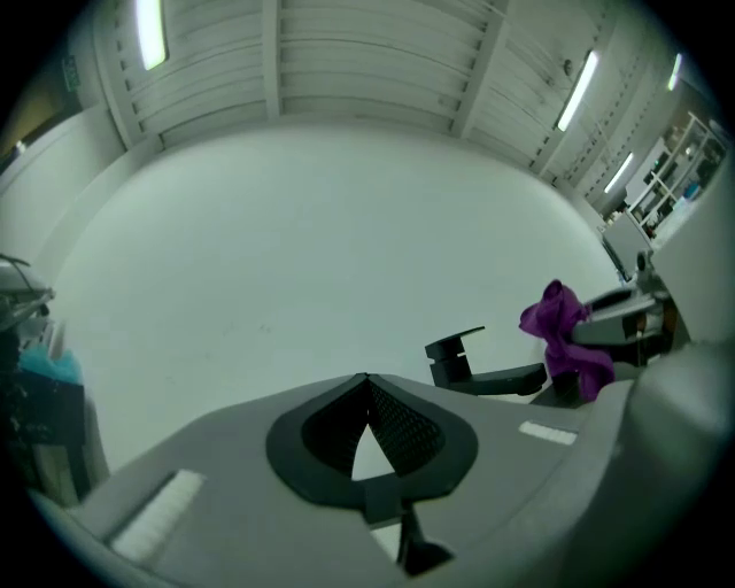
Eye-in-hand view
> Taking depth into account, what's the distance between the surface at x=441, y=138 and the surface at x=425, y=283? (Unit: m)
Around 1.541 m.
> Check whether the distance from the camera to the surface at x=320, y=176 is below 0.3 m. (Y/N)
N.
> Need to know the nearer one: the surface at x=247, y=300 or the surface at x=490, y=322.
The surface at x=247, y=300.
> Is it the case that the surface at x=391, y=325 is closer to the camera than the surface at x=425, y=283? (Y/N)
Y.
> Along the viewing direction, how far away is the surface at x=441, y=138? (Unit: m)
Around 1.097 m.
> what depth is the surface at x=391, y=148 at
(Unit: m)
Around 0.746 m.
